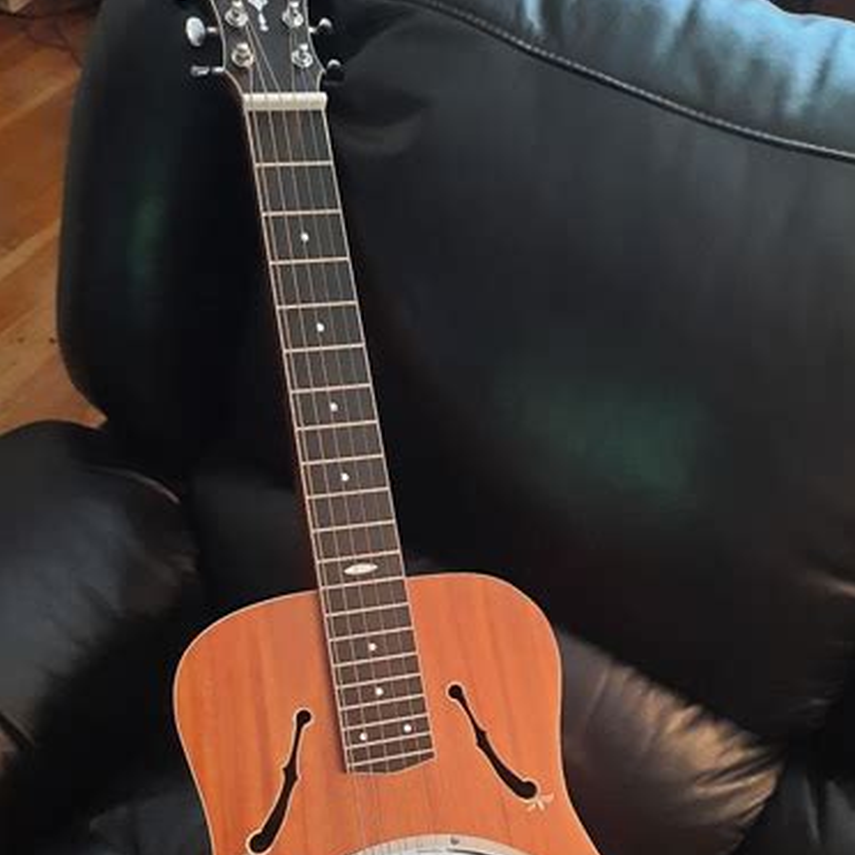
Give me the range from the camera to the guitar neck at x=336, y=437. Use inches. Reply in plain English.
The estimated depth of the guitar neck at x=336, y=437 from the camera is 43.6 inches.

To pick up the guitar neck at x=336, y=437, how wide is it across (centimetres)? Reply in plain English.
Width-wise, the guitar neck at x=336, y=437 comes in at 5.6 centimetres.

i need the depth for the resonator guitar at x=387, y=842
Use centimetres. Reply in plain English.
The resonator guitar at x=387, y=842 sits 106.7 centimetres from the camera.

